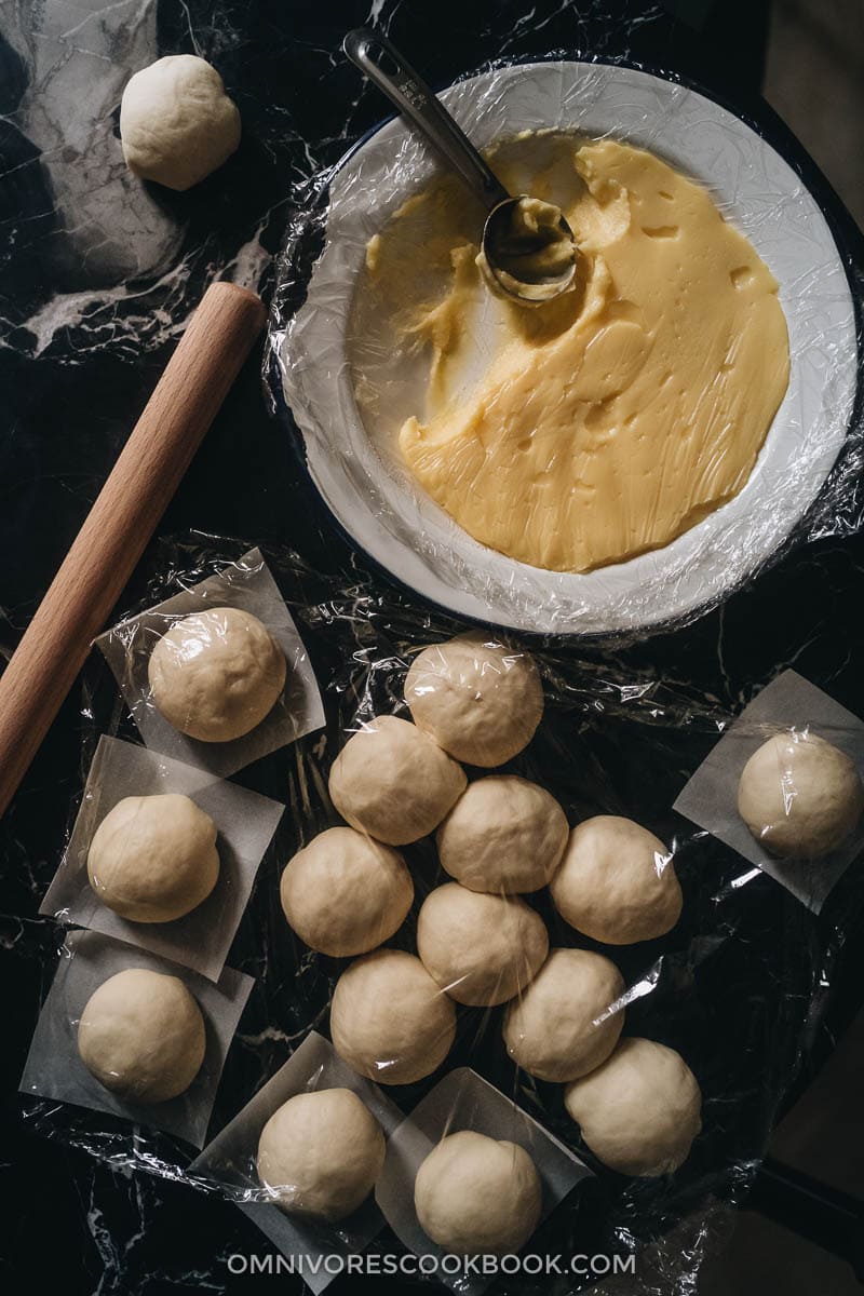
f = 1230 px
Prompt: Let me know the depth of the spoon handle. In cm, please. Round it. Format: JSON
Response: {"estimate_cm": 45}

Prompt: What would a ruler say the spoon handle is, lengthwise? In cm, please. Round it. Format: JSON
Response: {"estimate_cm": 8}

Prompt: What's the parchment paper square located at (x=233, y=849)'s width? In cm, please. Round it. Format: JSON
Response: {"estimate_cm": 9}

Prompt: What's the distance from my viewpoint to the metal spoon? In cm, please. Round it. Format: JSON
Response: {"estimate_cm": 46}

